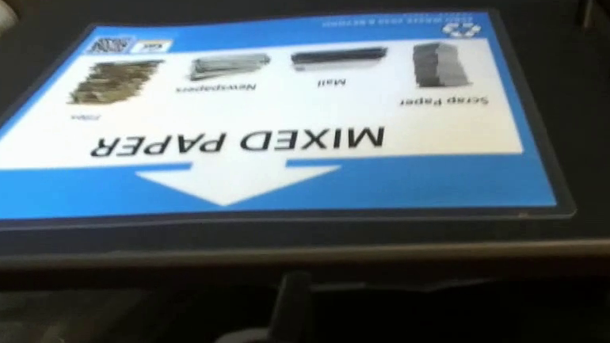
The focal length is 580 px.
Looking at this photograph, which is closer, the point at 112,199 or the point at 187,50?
the point at 112,199

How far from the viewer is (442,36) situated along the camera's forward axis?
1.221 ft

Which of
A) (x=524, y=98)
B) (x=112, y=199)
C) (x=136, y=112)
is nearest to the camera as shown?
(x=112, y=199)

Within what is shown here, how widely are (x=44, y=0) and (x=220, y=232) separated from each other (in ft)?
1.190

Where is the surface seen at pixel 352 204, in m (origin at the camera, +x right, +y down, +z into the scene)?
(0.020, 0.014, 0.244)

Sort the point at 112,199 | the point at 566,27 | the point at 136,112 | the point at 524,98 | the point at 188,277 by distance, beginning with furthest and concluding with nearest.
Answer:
the point at 566,27, the point at 136,112, the point at 524,98, the point at 112,199, the point at 188,277

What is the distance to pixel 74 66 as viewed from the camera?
392 millimetres

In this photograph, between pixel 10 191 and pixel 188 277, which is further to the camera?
pixel 10 191

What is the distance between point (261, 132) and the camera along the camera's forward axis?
29.9 centimetres

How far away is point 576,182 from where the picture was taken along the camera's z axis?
0.785 feet

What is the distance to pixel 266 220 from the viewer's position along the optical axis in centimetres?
24.1

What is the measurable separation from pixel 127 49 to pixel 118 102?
7.7 centimetres

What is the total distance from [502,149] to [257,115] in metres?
0.128

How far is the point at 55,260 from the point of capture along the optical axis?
243 millimetres

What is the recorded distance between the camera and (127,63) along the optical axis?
388mm

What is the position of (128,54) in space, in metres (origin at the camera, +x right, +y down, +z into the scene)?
(-0.114, -0.076, 0.401)

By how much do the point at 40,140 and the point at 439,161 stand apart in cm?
20.4

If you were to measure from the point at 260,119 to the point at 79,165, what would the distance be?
3.55 inches

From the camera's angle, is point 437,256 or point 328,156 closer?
point 437,256

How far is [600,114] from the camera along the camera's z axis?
280 millimetres

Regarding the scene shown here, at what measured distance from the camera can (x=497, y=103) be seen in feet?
0.978

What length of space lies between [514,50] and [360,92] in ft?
0.338

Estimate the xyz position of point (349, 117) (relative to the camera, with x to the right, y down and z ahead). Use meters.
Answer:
(0.023, -0.028, 0.301)
